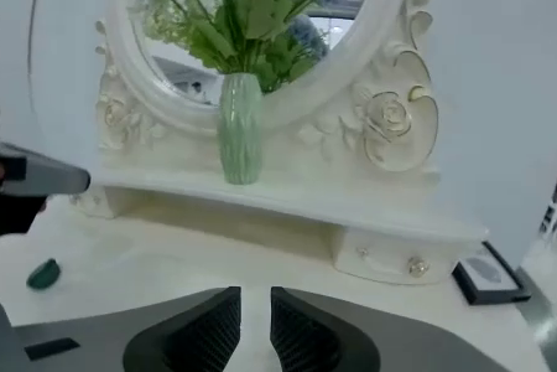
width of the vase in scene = 5 centimetres
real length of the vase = 12 centimetres
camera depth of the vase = 20 centimetres
